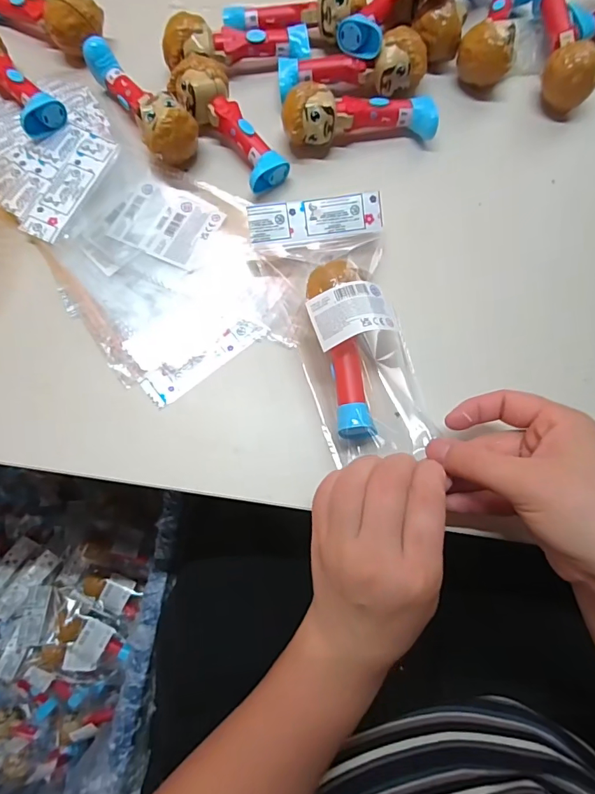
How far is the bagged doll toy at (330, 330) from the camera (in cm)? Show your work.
Opposite edges: (307, 199), (370, 454)
Real span ≈ 18.4 cm
Apparent span = sqrt((370 - 307)^2 + (454 - 199)^2) = 263 px
Focal length ≈ 450 px
Depth = focal length * real span / apparent span = 450 * 18.4 / 263 = 31.5 cm
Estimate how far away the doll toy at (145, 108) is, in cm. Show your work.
Opposite edges: (93, 36), (189, 164)
Real span ≈ 13.2 cm
Apparent span = sqrt((189 - 93)^2 + (164 - 36)^2) = 160 px
Depth = focal length * real span / apparent span = 450 * 13.2 / 160 = 37.1 cm
